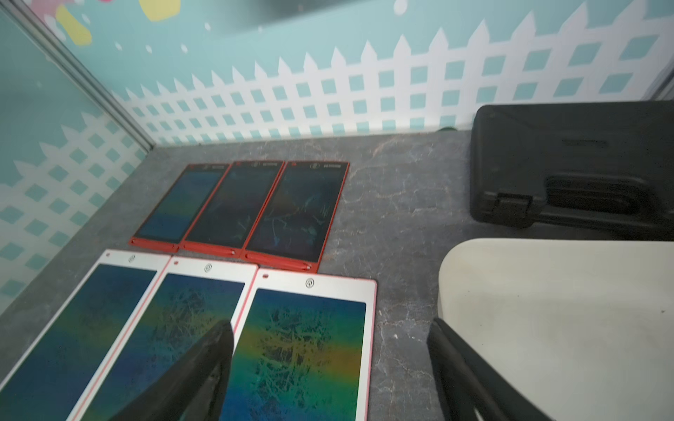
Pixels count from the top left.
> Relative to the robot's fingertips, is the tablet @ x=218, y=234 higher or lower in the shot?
Higher
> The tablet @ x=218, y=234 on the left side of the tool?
Yes
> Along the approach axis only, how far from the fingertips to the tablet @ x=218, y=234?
12.3 inches
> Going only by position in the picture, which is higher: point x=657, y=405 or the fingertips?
The fingertips
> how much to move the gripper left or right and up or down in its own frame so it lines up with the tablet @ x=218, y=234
8.6 inches to the left, 6.3 inches down
